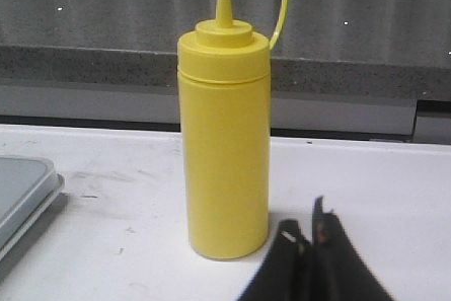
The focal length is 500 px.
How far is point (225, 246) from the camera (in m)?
0.37
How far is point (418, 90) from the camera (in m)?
0.53
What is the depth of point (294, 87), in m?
0.53
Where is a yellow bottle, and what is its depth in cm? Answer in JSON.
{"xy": [224, 56], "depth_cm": 30.8}
